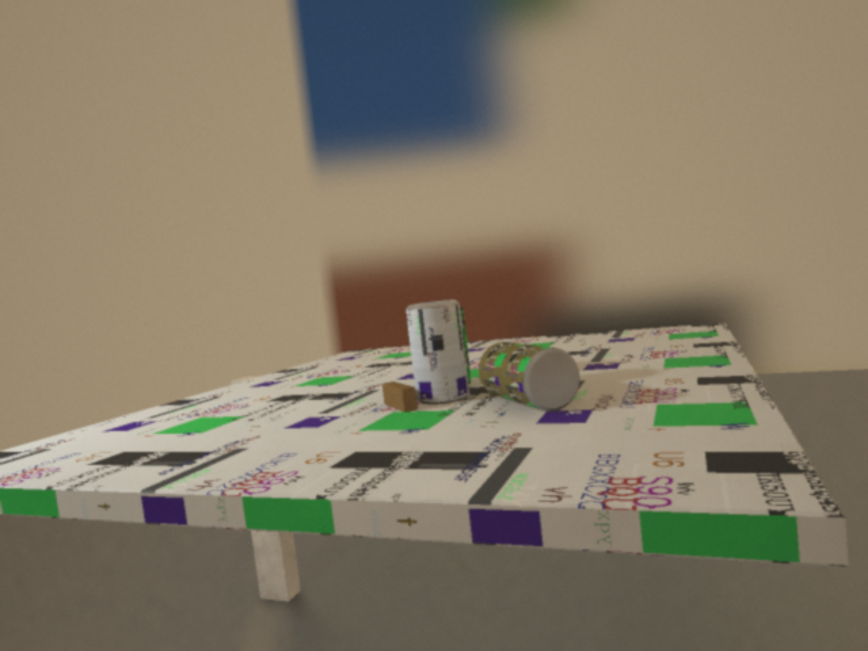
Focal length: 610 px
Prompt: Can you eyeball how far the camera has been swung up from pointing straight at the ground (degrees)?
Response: Roughly 86 deg

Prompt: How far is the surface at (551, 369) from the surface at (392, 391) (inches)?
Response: Roughly 8.2 inches

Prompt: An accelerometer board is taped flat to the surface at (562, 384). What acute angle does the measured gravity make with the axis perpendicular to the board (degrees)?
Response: Roughly 90 deg

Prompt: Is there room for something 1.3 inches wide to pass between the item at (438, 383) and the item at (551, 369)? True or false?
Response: False

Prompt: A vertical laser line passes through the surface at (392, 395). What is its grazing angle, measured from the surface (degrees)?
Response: Roughly 1 deg

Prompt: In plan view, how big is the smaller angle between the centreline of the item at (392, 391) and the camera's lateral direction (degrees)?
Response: Roughly 65 deg

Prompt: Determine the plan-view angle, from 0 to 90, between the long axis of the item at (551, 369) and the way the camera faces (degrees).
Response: Roughly 19 deg

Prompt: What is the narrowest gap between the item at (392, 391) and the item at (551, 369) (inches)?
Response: Roughly 3.0 inches

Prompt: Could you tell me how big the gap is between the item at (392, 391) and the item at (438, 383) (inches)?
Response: Roughly 0.6 inches

